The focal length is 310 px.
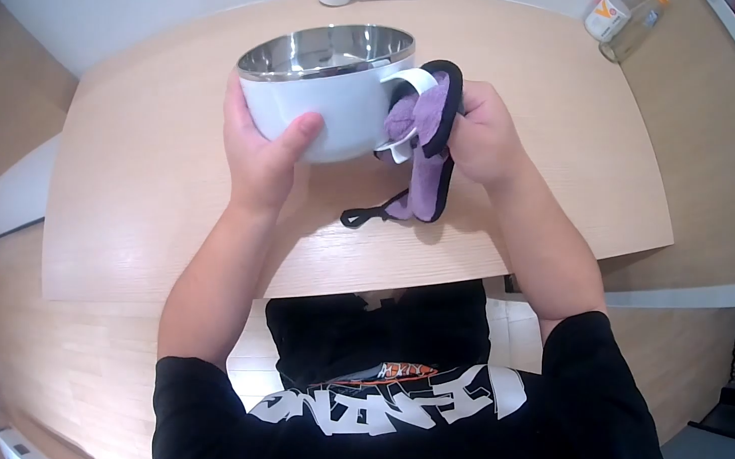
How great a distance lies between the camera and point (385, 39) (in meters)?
0.247

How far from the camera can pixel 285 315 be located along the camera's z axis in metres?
0.609

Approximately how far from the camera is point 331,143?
24.0 cm

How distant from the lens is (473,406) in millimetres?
242

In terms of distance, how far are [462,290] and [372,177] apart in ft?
1.385

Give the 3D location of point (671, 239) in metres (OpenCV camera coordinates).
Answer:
(0.531, 0.011, 0.345)

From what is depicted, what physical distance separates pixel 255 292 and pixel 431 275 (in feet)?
0.641

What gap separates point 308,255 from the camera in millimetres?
341

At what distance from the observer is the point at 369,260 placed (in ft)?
1.118

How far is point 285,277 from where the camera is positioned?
0.336m

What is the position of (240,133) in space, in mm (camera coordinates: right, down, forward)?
(-107, -80, 234)

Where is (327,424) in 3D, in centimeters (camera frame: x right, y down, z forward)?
(-3.8, 17.0, 23.1)

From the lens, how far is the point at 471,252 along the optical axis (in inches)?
13.63

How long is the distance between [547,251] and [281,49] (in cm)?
31.3

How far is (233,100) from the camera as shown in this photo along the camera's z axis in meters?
0.232

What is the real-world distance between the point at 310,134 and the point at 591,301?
328mm

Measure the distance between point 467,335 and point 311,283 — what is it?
38.7 centimetres
